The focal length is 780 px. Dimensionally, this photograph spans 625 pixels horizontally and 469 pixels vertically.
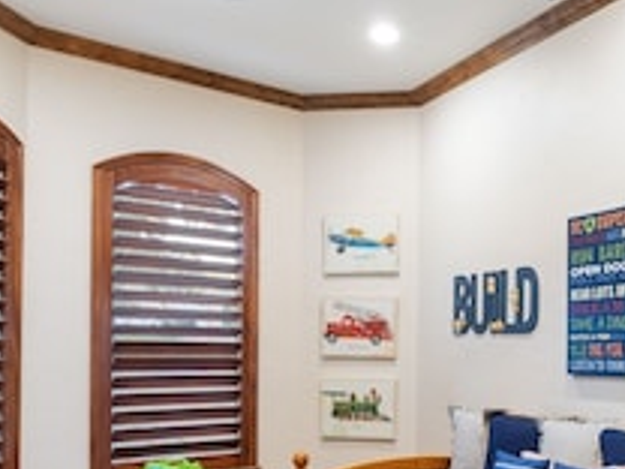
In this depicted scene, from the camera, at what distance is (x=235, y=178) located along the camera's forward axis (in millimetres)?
4685

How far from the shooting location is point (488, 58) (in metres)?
4.05

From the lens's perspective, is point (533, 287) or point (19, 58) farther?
point (19, 58)

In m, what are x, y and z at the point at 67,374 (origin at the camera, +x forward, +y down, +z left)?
(4.19, 0.72, 1.15)

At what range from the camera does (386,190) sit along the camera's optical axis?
468cm

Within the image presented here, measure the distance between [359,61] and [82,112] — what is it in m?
1.40

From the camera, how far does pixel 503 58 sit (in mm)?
3960

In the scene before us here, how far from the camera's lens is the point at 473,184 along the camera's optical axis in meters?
4.11

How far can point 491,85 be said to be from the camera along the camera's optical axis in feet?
13.2

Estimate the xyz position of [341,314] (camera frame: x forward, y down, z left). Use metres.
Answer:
(4.65, 0.48, -0.20)

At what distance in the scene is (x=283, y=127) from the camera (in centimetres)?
487

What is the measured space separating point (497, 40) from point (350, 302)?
1677mm

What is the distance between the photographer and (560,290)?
3.43 metres

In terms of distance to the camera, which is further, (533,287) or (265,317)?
(265,317)

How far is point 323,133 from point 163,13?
1186 millimetres

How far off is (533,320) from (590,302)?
1.31ft

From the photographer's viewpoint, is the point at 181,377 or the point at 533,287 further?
the point at 181,377

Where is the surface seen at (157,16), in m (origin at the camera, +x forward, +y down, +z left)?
(4.05, -0.97, 0.64)

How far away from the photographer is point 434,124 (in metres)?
4.51

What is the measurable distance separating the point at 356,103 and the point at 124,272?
5.28 feet

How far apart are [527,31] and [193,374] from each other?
2.49 metres
